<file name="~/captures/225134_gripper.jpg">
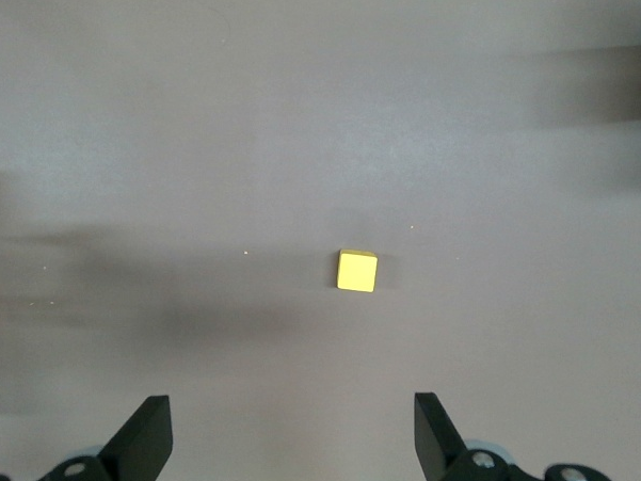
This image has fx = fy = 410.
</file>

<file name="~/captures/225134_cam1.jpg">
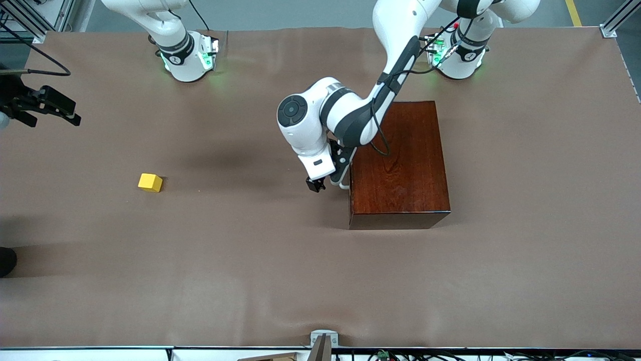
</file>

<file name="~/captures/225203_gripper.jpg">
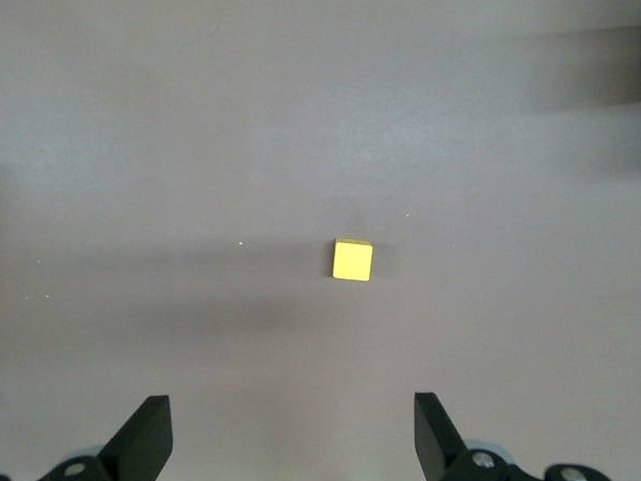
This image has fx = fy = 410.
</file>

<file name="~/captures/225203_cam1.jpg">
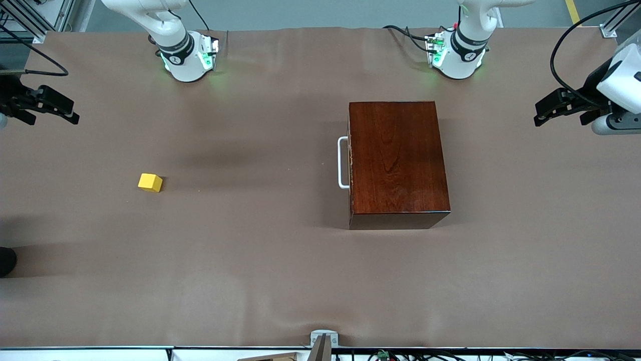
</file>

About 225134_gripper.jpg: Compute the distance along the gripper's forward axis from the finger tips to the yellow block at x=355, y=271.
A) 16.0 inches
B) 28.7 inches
A

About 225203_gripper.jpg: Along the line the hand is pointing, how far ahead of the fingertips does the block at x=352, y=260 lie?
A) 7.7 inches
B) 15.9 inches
B

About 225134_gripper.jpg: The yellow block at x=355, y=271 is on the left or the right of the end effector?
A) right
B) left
A

